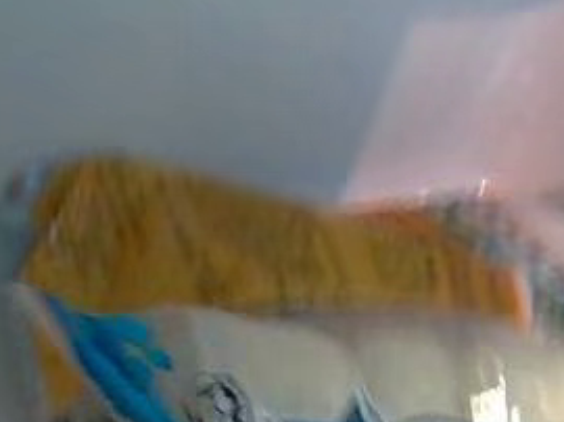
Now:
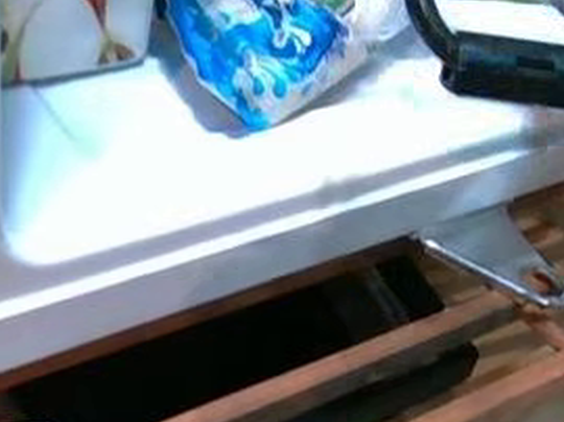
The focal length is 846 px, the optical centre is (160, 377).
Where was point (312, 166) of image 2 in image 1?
out of view
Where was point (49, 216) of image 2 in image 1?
out of view
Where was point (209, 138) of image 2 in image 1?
out of view
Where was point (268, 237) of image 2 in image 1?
out of view
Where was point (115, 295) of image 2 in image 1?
out of view
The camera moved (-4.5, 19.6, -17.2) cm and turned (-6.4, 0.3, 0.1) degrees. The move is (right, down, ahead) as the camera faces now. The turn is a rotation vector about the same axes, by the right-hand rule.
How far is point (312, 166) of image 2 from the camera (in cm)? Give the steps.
Same point in image 1: out of view, so can't triangulate
Depth by eye ≈ 24.6 cm
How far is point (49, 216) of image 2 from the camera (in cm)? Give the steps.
Same point in image 1: out of view, so can't triangulate
Depth by eye ≈ 21.6 cm
